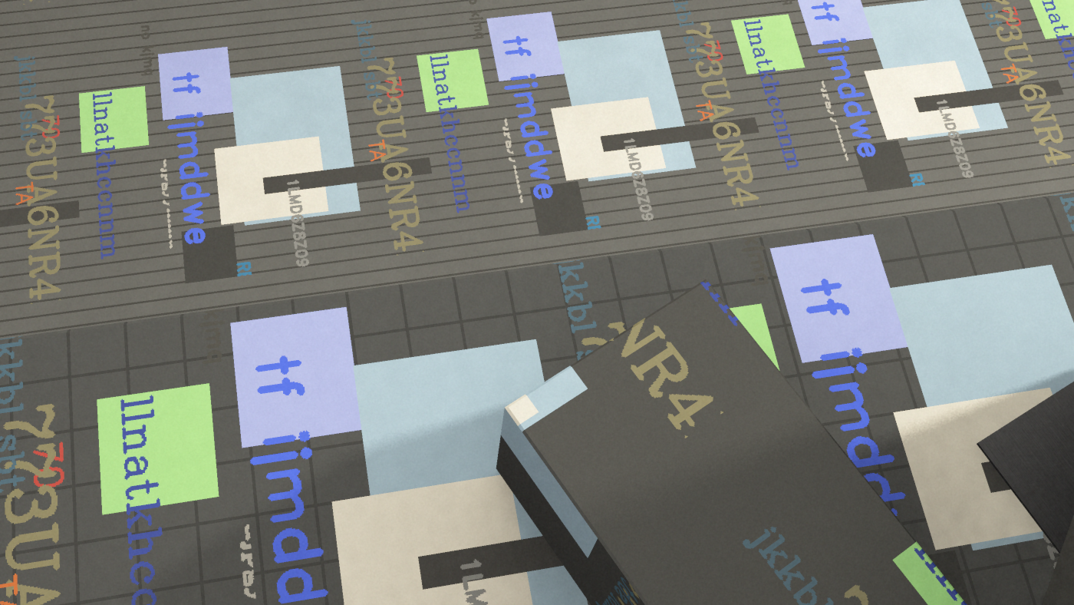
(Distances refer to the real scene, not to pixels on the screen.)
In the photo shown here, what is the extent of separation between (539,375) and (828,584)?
0.135 m

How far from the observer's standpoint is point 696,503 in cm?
36.1

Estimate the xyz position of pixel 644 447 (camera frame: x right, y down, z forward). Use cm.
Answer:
(3.2, 4.3, 36.7)

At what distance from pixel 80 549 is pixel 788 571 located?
23.1 centimetres

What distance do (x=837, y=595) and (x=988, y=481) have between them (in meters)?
0.118

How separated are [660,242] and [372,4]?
0.403 metres

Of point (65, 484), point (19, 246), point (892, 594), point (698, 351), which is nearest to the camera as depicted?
point (892, 594)

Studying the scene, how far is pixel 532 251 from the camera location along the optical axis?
1209 millimetres

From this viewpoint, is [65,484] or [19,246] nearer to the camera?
[65,484]

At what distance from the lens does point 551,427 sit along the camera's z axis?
368mm

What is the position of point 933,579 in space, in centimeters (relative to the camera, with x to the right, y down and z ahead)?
(11.5, 8.0, 35.7)

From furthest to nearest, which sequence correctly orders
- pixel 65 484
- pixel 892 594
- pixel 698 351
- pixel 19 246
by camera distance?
pixel 19 246, pixel 65 484, pixel 698 351, pixel 892 594

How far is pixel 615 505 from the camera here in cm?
35.9

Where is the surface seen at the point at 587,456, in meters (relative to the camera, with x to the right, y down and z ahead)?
(0.015, 0.045, 0.365)

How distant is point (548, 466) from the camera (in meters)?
0.363

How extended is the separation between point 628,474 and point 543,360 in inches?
3.68

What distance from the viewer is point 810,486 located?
0.366 meters

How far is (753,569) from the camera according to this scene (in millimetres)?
355

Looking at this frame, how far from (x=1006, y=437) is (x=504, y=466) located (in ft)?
0.604

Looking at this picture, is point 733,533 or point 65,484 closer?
point 733,533

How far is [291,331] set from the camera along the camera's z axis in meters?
0.446

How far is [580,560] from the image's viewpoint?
392 millimetres

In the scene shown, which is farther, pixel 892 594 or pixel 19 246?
pixel 19 246
